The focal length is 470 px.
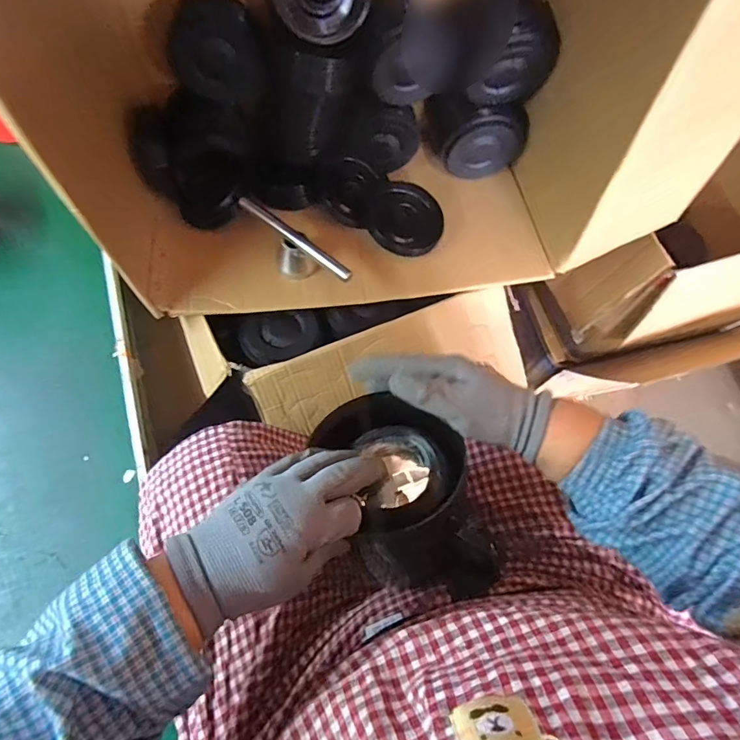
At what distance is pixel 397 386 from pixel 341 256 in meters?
0.419

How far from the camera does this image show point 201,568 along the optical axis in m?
0.280

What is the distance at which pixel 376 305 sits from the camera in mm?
707

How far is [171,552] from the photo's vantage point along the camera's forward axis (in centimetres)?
28.7

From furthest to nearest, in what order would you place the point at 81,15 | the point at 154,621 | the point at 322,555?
the point at 81,15, the point at 322,555, the point at 154,621

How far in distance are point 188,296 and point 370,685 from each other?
1.824ft

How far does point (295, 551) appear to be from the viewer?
11.56 inches

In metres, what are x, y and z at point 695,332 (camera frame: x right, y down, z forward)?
(0.773, -0.091, 1.130)

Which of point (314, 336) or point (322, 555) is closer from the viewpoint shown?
point (322, 555)

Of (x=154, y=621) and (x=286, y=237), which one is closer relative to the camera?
(x=154, y=621)

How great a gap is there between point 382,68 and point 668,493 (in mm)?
614

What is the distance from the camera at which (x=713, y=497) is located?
31.1 centimetres

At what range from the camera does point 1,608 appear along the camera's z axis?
0.477 metres

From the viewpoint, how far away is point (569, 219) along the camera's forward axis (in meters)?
0.710

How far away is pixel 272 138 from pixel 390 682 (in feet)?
2.355

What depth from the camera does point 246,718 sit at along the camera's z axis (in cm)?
36.5

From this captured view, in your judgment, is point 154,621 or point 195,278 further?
point 195,278

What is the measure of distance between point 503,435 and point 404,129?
1.841ft

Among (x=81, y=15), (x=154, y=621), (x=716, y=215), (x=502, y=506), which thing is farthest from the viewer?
(x=716, y=215)

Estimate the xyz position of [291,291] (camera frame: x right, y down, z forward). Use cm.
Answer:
(-12.0, -12.0, 70.6)

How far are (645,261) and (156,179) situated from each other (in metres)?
0.795

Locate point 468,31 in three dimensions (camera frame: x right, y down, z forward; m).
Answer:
(0.135, -0.467, 0.646)

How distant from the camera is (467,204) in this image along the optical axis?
751 millimetres
